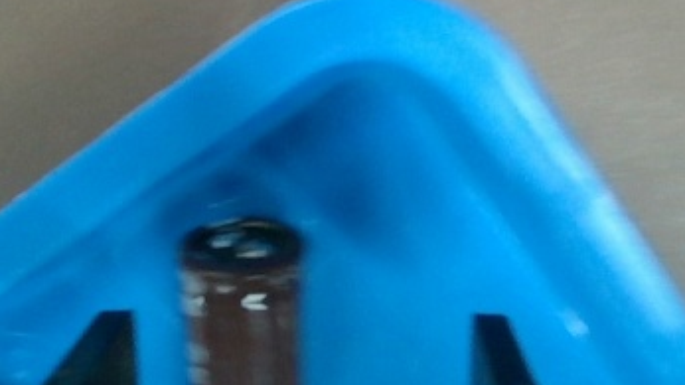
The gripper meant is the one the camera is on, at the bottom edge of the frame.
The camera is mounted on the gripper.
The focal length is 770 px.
gap between jaw tips and the dark brown cylindrical electrolytic capacitor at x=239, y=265? 2.7 centimeters
